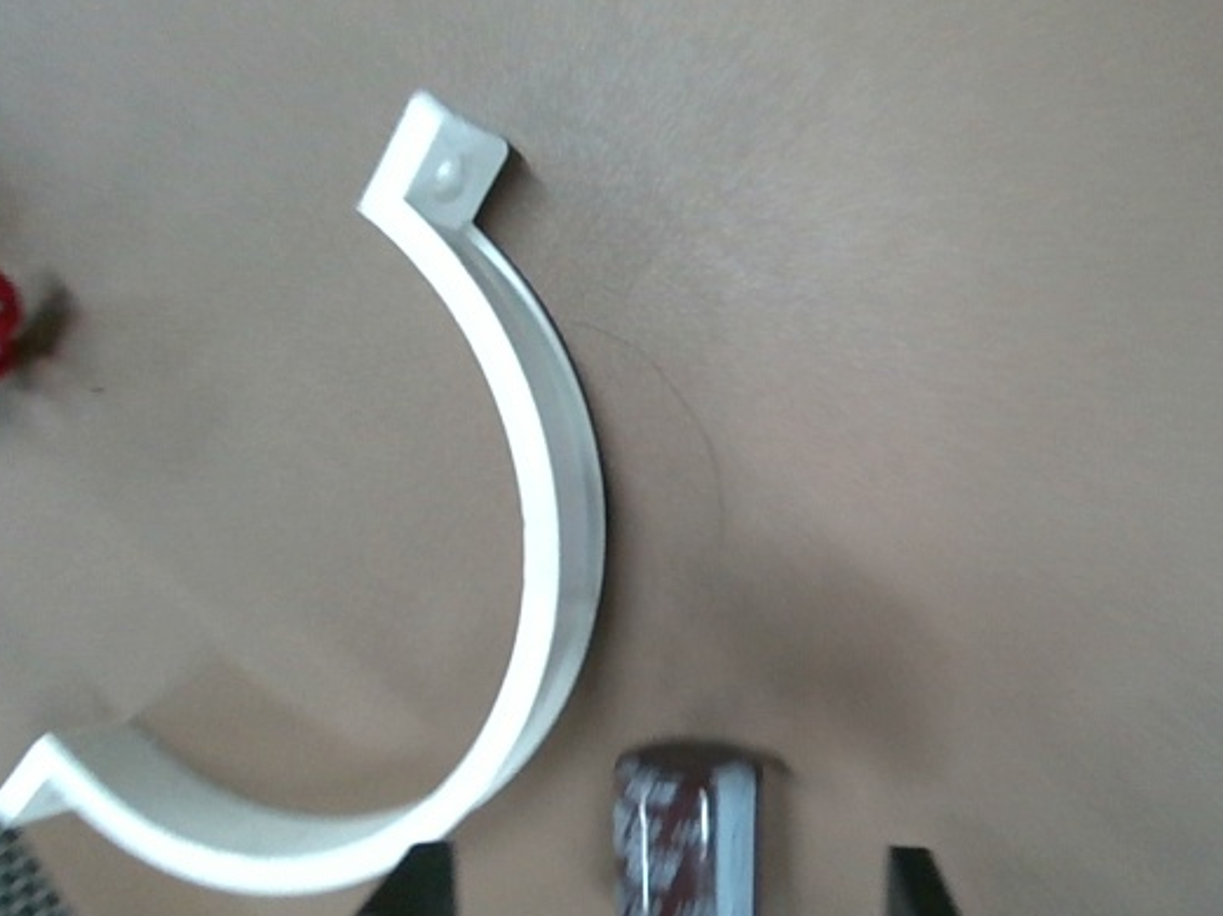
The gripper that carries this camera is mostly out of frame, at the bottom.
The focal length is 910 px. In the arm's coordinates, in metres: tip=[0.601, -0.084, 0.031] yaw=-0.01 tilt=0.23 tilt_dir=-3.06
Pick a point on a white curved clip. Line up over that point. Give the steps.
White curved clip: pixel (116, 778)
Where the gripper would land: (681, 890)
Error right in the image ≈ -0.145 m
Error up in the image ≈ 0.008 m
Image right, in the arm's axes = (cos(yaw), sin(yaw)) = (cos(-0.01), sin(-0.01)) = (1.000, -0.010)
Image up, in the arm's axes = (-sin(yaw), cos(yaw)) = (0.010, 1.000)
Move = error right × image right + error up × image up = -0.145 × (1.000, -0.010) + 0.008 × (0.010, 1.000) = (-0.145, 0.009) m
Target = tip + move = (0.601, -0.084) + (-0.145, 0.009) = (0.456, -0.075) m
Distance to move = √((-0.145)² + 0.009²) = 0.145 m
Already lined up (within 0.02 m)? 0.145 ≥ 0.02, so no
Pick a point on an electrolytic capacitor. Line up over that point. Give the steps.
Electrolytic capacitor: pixel (684, 797)
Where the gripper would land: (681, 890)
Error right in the image ≈ 0.001 m
Error up in the image ≈ 0.018 m
Image right, in the arm's axes = (cos(yaw), sin(yaw)) = (cos(-0.01), sin(-0.01)) = (1.000, -0.010)
Image up, in the arm's axes = (-sin(yaw), cos(yaw)) = (0.010, 1.000)
Move = error right × image right + error up × image up = 0.001 × (1.000, -0.010) + 0.018 × (0.010, 1.000) = (0.001, 0.018) m
Target = tip + move = (0.601, -0.084) + (0.001, 0.018) = (0.602, -0.066) m
Distance to move = √(0.001² + 0.018²) = 0.018 m
Already lined up (within 0.02 m)? 0.018 < 0.02, so yes
